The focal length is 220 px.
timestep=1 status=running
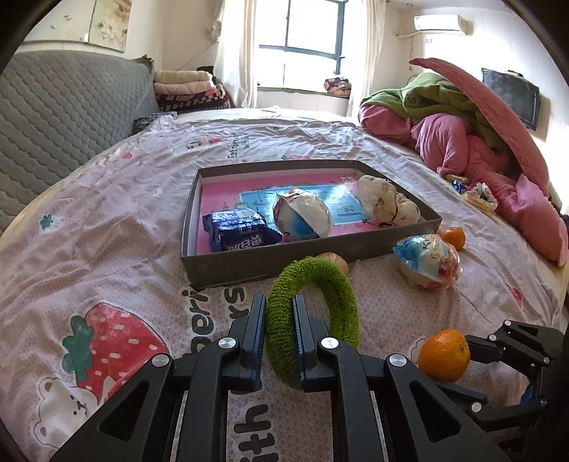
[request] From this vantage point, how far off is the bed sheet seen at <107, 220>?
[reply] 9.2 inches
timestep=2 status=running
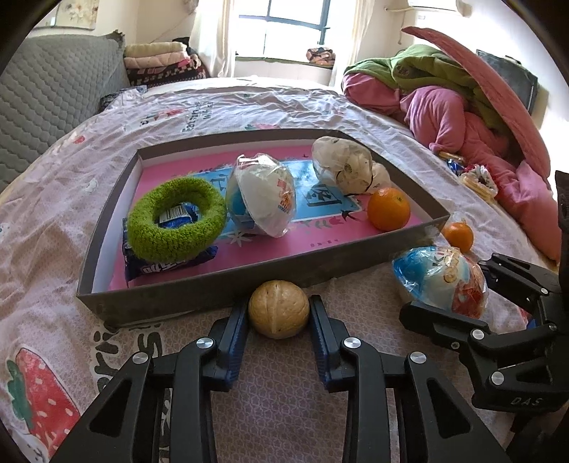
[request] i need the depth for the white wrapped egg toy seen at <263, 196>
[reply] 5.4 inches
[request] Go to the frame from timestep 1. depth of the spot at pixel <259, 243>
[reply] 8.3 inches
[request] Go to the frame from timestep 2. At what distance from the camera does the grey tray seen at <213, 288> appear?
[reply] 4.4 inches
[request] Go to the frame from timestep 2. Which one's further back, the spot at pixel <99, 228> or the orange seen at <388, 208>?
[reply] The orange seen at <388, 208>
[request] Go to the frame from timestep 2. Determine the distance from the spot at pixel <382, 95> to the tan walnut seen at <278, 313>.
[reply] 37.8 inches
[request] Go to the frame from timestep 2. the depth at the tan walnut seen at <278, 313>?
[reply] 3.9 inches
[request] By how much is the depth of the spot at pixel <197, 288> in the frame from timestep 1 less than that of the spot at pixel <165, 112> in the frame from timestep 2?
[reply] 9.6 inches
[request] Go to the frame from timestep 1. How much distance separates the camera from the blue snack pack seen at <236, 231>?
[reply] 7.8 inches
